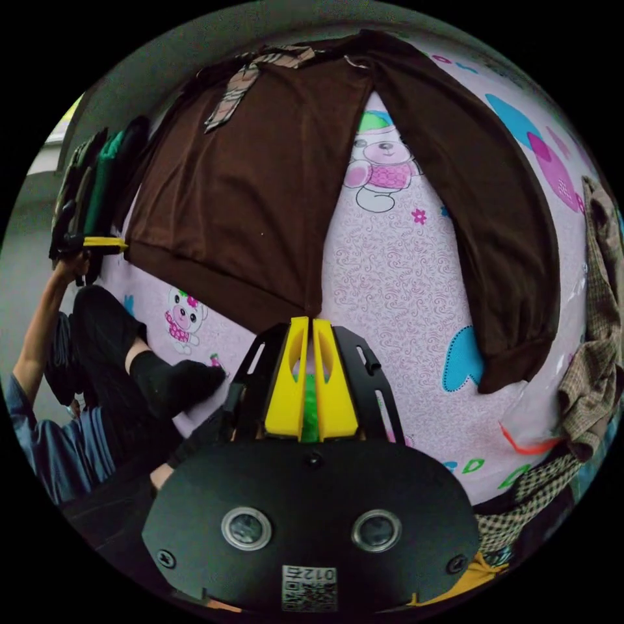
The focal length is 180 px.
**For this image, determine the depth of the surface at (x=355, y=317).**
About 0.167 m.

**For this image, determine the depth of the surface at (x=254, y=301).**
About 0.192 m.

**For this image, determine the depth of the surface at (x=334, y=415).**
About 0.062 m.

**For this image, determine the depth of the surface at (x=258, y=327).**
About 0.194 m.

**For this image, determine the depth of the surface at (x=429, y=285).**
About 0.143 m.

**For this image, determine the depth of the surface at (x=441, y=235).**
About 0.132 m.

